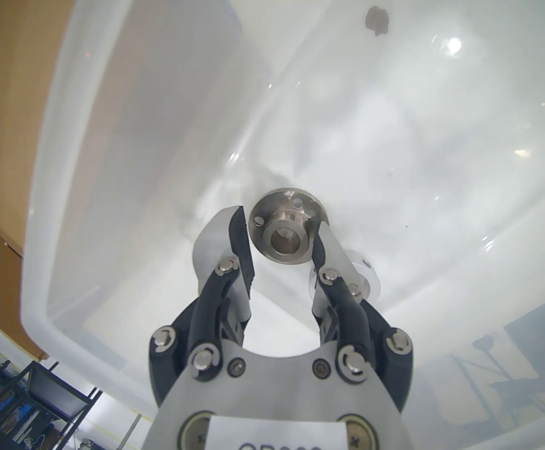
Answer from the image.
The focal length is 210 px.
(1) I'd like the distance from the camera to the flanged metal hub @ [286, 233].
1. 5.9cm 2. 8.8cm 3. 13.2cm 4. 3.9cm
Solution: 3
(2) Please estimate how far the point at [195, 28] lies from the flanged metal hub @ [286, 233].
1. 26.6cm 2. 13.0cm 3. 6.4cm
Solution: 2
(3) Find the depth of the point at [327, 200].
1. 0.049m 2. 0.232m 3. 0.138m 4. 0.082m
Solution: 3
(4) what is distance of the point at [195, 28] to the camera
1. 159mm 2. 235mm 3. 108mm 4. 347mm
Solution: 3
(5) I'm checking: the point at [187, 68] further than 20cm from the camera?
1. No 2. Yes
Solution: 1
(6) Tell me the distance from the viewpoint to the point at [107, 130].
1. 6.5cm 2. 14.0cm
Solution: 2
